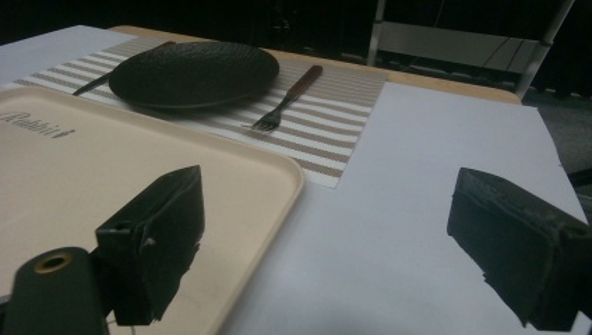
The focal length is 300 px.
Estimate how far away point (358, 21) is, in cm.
193.0
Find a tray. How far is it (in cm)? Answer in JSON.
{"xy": [87, 150], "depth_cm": 28.4}
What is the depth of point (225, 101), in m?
0.322
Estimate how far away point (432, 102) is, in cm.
38.0
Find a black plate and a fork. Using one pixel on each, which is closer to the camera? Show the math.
Black plate: pixel (187, 74), depth: about 41.1 cm
Fork: pixel (268, 122), depth: about 32.9 cm
Depths: 32.9 < 41.1
Answer: fork
